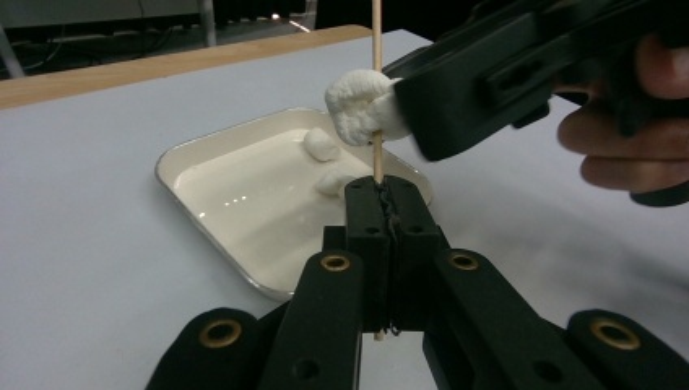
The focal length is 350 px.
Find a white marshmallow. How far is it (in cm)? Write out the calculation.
Pixel: (322, 148)
Endpoints: (307, 133), (332, 158)
Size in the image = sqrt((332 - 307)**2 + (158 - 133)**2) = 35 px
Physical size ~ 3.0 cm
Distance = focal length * physical size / size in the image = 350 * 3.0 / 35 = 30.0 cm
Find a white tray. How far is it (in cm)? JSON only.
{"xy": [239, 174], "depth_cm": 26.0}
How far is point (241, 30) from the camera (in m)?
2.070
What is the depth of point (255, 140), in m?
0.291
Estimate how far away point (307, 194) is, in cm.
25.7
